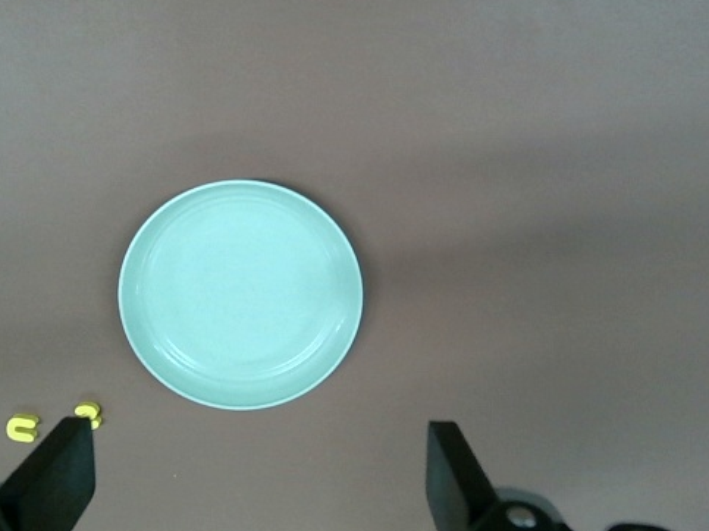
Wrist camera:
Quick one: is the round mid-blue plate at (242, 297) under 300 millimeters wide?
yes
